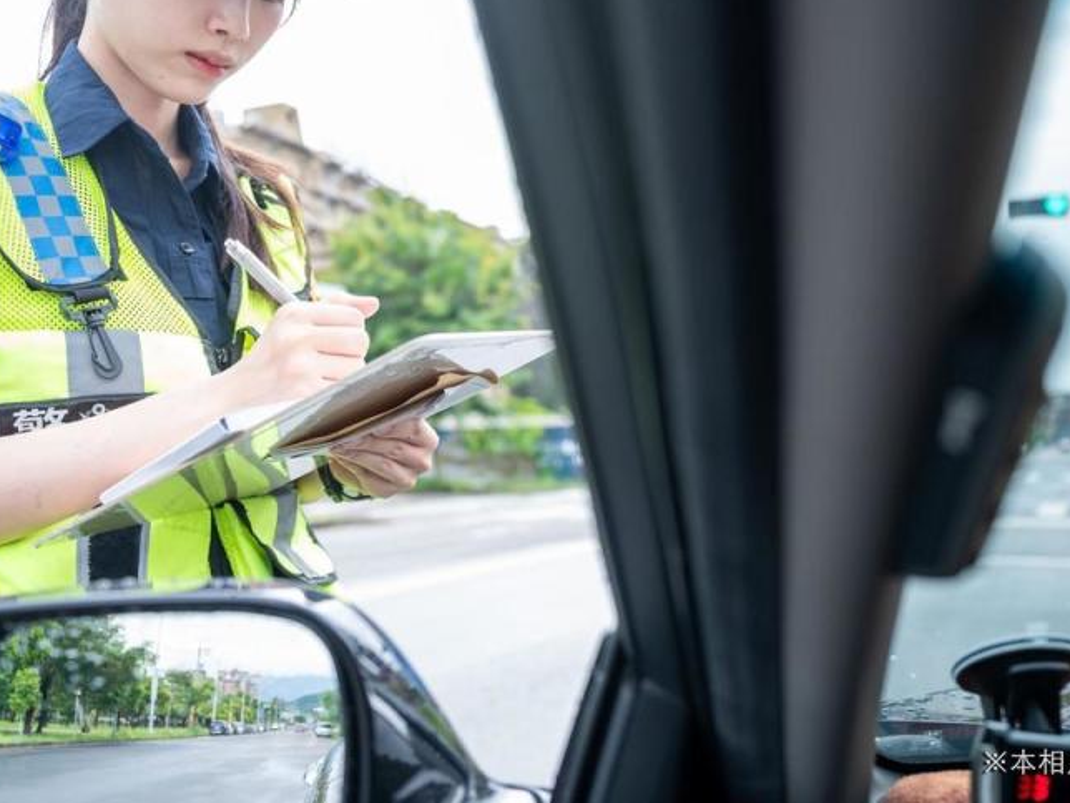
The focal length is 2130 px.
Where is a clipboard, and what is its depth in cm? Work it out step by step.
Pixel: (304, 429)
Endpoints: (40, 539), (549, 334)
Apparent span = sqrt((549 - 40)^2 + (539 - 334)^2) = 549 px
Real span: about 35.1 cm
Distance = focal length * real span / apparent span = 2130 * 35.1 / 549 = 136.2 cm
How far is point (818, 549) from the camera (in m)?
1.28
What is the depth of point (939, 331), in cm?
121.1
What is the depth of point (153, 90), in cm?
149.3
